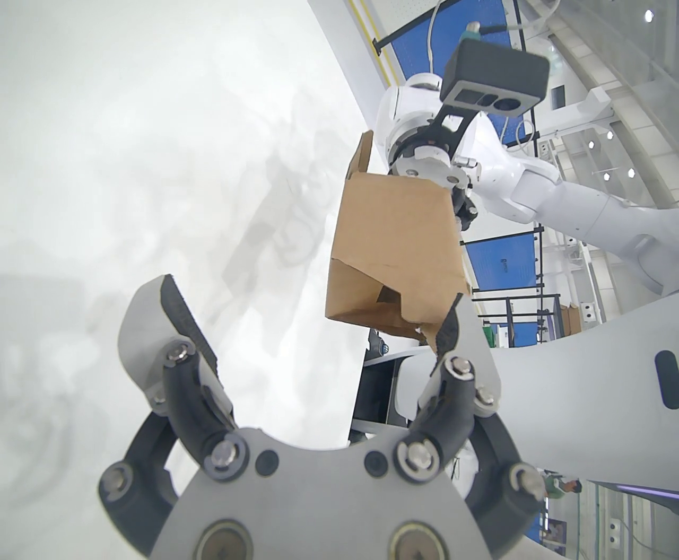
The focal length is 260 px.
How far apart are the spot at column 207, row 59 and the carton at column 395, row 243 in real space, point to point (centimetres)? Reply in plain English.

The carton at column 395, row 243 lies at a distance from the spot at column 207, row 59 of about 29.2 cm.

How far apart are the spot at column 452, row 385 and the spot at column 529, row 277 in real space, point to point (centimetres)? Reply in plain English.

The spot at column 529, row 277 lies at a distance from the spot at column 452, row 385 of about 475.3 cm.

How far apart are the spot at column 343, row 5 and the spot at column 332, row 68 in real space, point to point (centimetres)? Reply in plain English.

The spot at column 332, row 68 lies at a distance from the spot at column 343, row 5 of about 236.7 cm.

